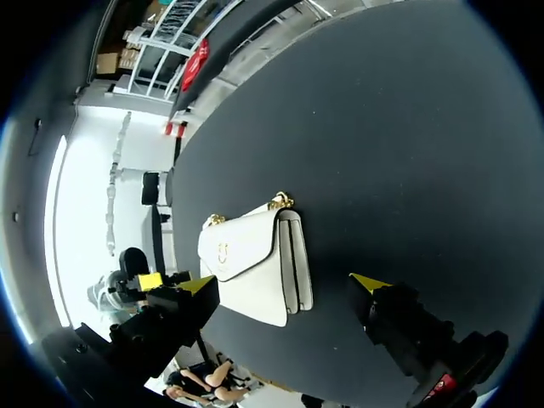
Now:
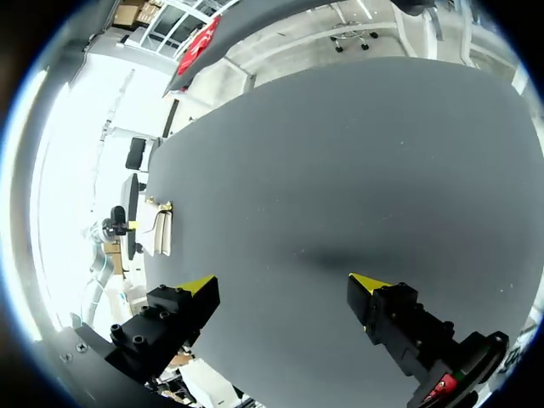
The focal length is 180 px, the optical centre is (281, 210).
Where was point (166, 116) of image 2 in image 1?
[172, 151]
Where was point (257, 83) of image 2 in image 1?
hidden
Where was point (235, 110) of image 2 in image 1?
[281, 59]
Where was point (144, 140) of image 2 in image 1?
[156, 174]
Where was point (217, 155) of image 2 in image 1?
[276, 95]
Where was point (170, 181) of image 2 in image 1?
[206, 165]
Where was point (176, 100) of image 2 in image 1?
[178, 137]
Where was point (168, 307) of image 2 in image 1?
on the gripper
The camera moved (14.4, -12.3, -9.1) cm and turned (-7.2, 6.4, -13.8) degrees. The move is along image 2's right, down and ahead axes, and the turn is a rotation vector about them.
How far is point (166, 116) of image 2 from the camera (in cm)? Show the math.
In image 1: (172, 151)
Lens distortion: too large to triangulate
Depth ≈ 248.4 cm
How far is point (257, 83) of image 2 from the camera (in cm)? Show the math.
In image 1: hidden, so can't triangulate
Depth ≈ 139.6 cm
